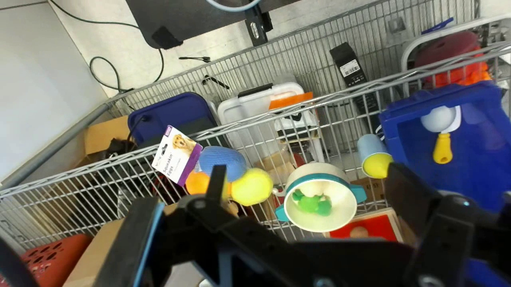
The estimated width of the printed card is 0.078 metres.
The actual distance between the yellow handle located at (x=442, y=147) and the light-blue cup located at (x=371, y=151) is close to 0.118 metres.
The camera is separated from the light-blue cup by 0.441 metres.
In camera coordinates, the yellow handle has a depth of 0.458 metres.
Seen from the camera, the printed card lies at a depth of 0.538 metres.
